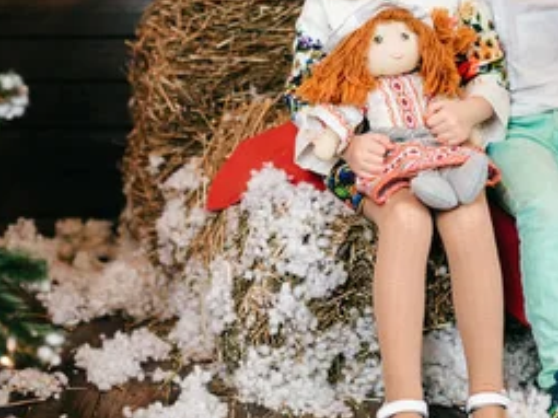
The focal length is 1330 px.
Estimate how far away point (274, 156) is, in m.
2.775
